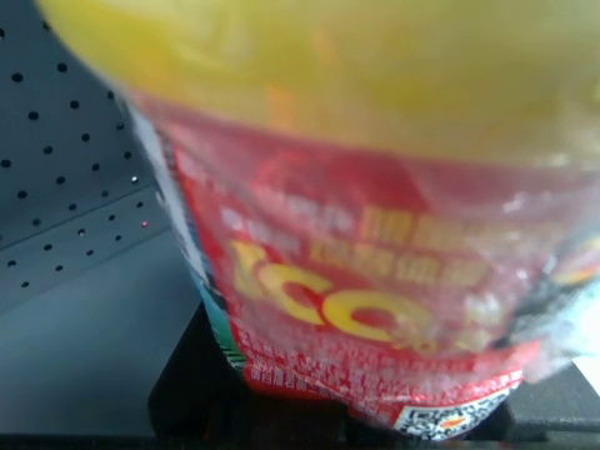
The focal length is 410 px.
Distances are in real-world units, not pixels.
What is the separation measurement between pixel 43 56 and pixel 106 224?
0.442 feet

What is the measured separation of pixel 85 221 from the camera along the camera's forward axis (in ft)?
1.10

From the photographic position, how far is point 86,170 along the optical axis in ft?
1.05

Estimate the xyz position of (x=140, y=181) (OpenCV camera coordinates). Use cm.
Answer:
(-13.6, -3.7, 35.7)

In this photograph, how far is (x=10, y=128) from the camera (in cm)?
27.3

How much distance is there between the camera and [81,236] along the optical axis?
0.34 meters

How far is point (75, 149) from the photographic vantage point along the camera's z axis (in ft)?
1.01

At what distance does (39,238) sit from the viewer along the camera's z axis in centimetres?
31.5

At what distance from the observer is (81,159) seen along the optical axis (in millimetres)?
314

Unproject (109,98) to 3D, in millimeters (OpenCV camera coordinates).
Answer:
(-140, -94, 309)

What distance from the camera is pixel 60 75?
280 mm

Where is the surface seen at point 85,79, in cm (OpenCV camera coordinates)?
(-14.9, -10.1, 29.1)

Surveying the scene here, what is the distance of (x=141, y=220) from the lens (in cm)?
37.3
